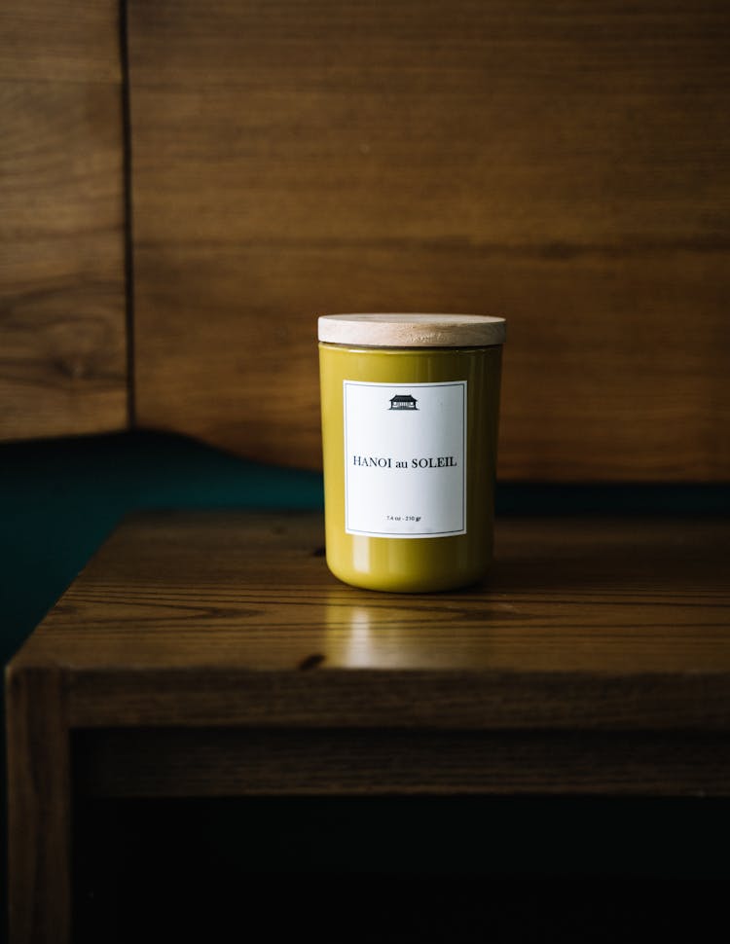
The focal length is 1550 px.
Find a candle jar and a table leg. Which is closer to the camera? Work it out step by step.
Candle jar: at (410, 447), depth ≈ 64.0 cm
Table leg: at (39, 806), depth ≈ 57.6 cm
Comparison: 57.6 < 64.0
Answer: table leg
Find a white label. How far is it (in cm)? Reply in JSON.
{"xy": [405, 458], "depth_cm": 64.1}
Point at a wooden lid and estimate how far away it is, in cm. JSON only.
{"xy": [412, 330], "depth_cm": 63.1}
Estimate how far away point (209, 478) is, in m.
0.85
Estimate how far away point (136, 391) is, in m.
0.81
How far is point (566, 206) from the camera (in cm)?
78.0
